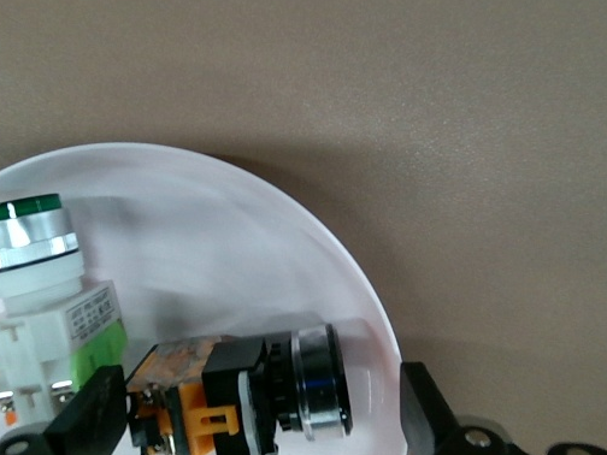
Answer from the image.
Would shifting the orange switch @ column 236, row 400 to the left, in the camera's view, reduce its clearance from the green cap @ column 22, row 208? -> Yes.
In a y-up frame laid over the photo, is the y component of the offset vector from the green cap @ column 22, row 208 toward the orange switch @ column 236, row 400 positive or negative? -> Negative.
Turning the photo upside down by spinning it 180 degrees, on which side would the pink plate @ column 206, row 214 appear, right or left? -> Right.
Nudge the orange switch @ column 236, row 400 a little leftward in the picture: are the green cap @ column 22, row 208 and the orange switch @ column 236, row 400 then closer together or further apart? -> Closer together.
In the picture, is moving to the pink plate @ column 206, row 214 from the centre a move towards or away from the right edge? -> Away from.
